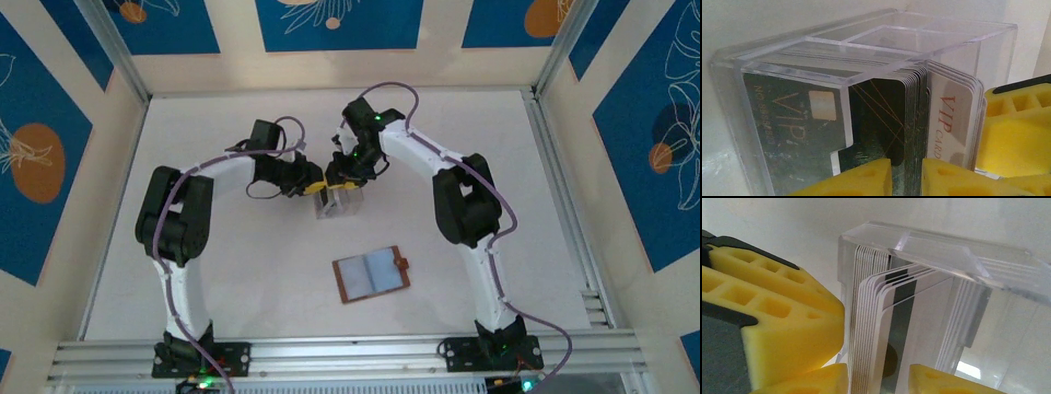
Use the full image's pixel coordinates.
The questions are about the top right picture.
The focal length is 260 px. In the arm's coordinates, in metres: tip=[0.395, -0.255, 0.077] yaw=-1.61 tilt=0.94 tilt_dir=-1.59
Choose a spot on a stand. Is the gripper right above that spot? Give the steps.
Stand: pixel (888, 27)
Where the gripper would land: (899, 167)
Error right in the picture: about 0.054 m (measured in the arm's xy plane; from this camera angle, the point appears left of the landing spot)
Error up in the picture: about 0.033 m
Picture right, in the arm's axes = (cos(yaw), sin(yaw)) = (cos(-1.61), sin(-1.61)) = (-0.039, -0.999)
Picture up, in the arm's axes = (-sin(yaw), cos(yaw)) = (0.999, -0.039)
Move = error right * picture right + error up * picture up = 0.054 * (-0.039, -0.999) + 0.033 * (0.999, -0.039) = (0.031, -0.055) m
Target = tip + move = (0.395, -0.255) + (0.031, -0.055) = (0.426, -0.310) m
Distance to move = sqrt(0.031^2 + (-0.055)^2) = 0.063 m
Lined up (within 0.02 m)? 0.063 >= 0.02, so no
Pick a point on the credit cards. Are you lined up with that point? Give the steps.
Credit cards: pixel (888, 107)
Where the gripper would land: (899, 167)
Error right in the picture: about 0.001 m
Error up in the picture: about 0.024 m
Picture right, in the arm's axes = (cos(yaw), sin(yaw)) = (cos(-1.61), sin(-1.61)) = (-0.039, -0.999)
Picture up, in the arm's axes = (-sin(yaw), cos(yaw)) = (0.999, -0.039)
Move = error right * picture right + error up * picture up = 0.001 * (-0.039, -0.999) + 0.024 * (0.999, -0.039) = (0.024, -0.002) m
Target = tip + move = (0.395, -0.255) + (0.024, -0.002) = (0.419, -0.257) m
Distance to move = sqrt(0.024^2 + (-0.002)^2) = 0.024 m
Lined up (within 0.02 m)? 0.024 >= 0.02, so no
